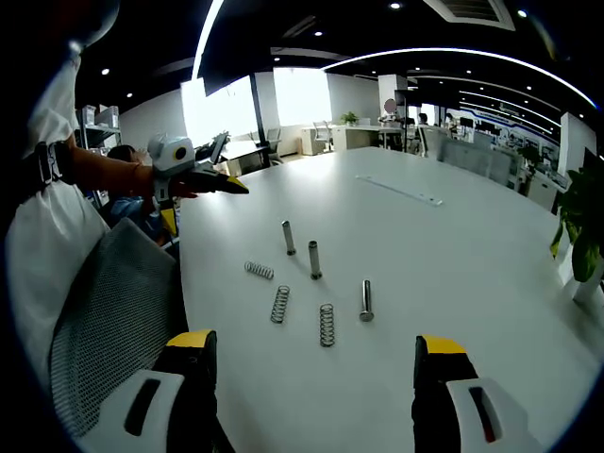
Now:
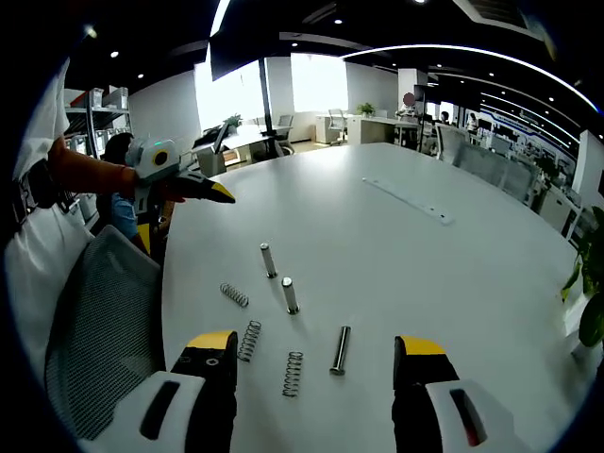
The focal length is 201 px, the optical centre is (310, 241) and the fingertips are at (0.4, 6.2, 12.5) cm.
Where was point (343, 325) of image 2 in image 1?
[363, 280]
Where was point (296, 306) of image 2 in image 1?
[319, 271]
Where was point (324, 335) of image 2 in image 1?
[347, 292]
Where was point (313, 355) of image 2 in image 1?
[341, 308]
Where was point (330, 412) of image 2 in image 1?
[367, 354]
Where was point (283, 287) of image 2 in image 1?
[309, 250]
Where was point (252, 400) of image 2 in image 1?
[290, 354]
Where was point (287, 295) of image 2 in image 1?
[312, 260]
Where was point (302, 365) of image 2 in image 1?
[333, 316]
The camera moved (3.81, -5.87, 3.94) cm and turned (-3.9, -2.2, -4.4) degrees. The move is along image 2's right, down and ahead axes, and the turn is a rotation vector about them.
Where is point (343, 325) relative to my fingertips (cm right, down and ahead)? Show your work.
Same point in image 1: (363, 280)
Lens distortion: too large to triangulate
Depth by eye ~ 22.7 cm
Right of the camera ~ 4.1 cm
Down from the camera ~ 10.2 cm
Offset = (right, down, depth) - fingertips = (4.1, 10.2, 22.7) - (0.4, 6.2, 12.5) = (3.7, 4.0, 10.2) cm
Between the fingers? no
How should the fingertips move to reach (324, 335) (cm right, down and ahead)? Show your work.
Same point in image 1: (347, 292)
Lens distortion: too large to triangulate
Depth by eye ~ 21.9 cm
Right of the camera ~ 1.7 cm
Down from the camera ~ 11.1 cm
Offset = (right, down, depth) - fingertips = (1.7, 11.1, 21.9) - (0.4, 6.2, 12.5) = (1.3, 4.9, 9.4) cm
Between the fingers? no
